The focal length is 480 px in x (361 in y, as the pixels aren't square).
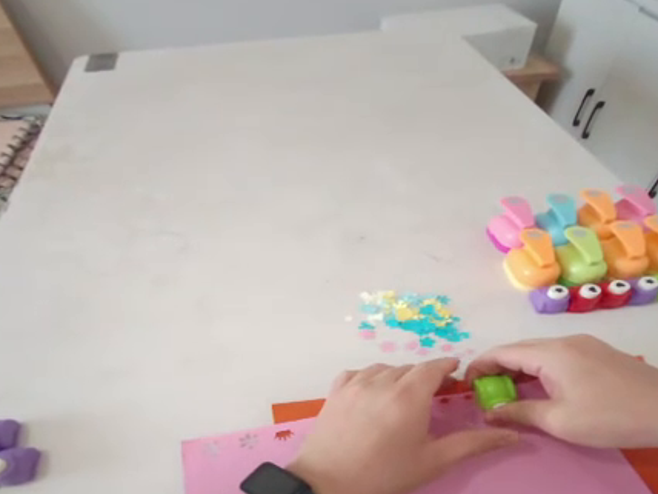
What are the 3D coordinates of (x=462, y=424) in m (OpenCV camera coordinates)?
(0.096, 0.166, 0.312)

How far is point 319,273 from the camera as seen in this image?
0.47 m

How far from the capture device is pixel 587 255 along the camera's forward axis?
16.48 inches

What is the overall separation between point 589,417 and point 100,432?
1.096 ft

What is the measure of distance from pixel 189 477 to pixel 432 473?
16.8cm

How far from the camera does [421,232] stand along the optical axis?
51.9cm

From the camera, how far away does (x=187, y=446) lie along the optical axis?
316 millimetres

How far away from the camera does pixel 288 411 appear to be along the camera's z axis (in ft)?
1.11

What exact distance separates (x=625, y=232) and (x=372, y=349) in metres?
0.27

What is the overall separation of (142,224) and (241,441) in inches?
13.97

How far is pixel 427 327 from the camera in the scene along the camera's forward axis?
402 mm

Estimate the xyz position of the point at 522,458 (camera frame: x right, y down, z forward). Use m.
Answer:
(0.135, 0.192, 0.294)

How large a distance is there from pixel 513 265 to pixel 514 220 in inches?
2.45

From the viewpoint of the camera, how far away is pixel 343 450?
0.786 ft

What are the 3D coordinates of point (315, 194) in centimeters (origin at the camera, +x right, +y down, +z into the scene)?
(-1.5, -7.6, 58.6)

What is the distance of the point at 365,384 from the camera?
27.7cm

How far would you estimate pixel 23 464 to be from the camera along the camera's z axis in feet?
1.00
